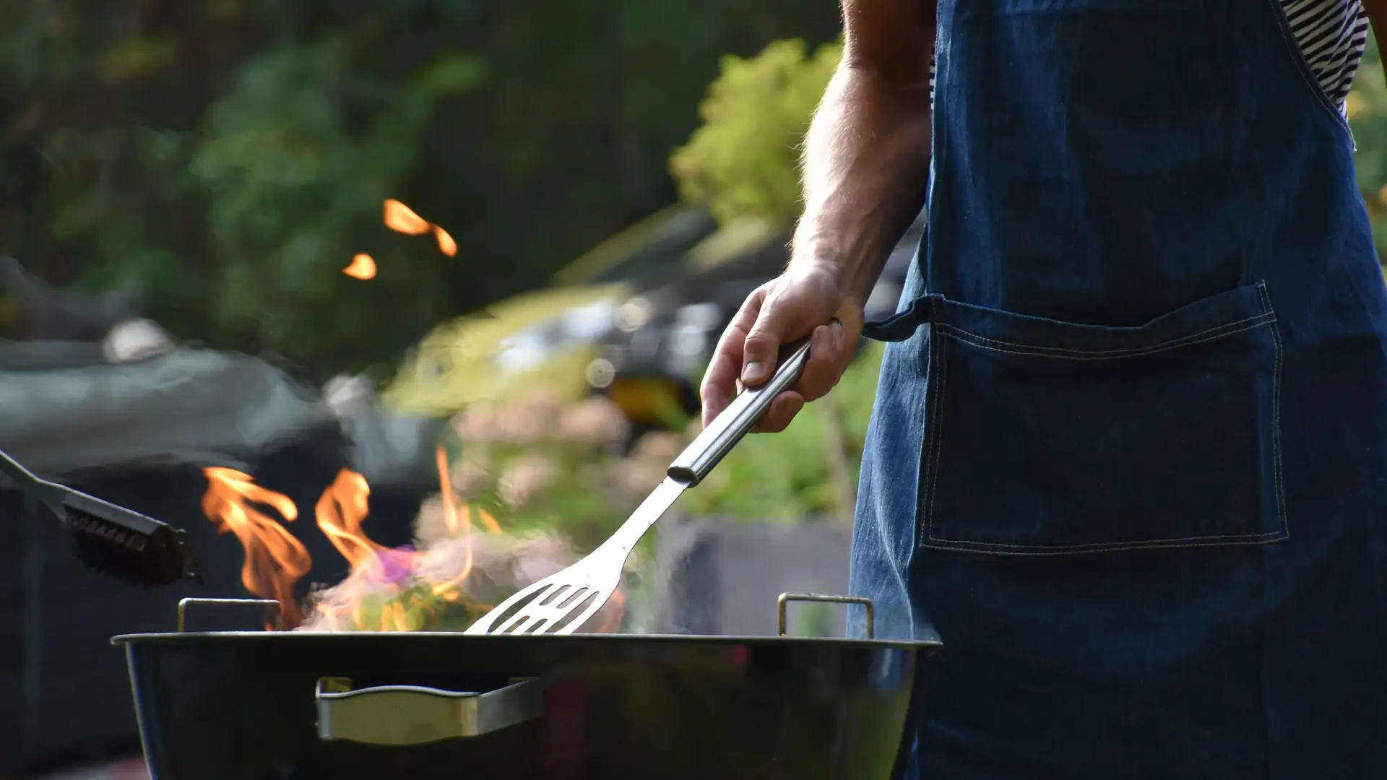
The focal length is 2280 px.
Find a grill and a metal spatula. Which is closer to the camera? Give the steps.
Grill: at (518, 705), depth ≈ 144.5 cm
Metal spatula: at (607, 558), depth ≈ 164.5 cm
Compare the depths: 144.5 < 164.5
Answer: grill
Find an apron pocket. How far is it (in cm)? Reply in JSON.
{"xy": [1103, 429], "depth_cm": 174.4}
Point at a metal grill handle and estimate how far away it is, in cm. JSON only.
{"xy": [422, 711], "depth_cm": 141.8}
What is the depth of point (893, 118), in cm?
200.9
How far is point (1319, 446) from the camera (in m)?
1.728
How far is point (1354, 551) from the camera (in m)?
1.716
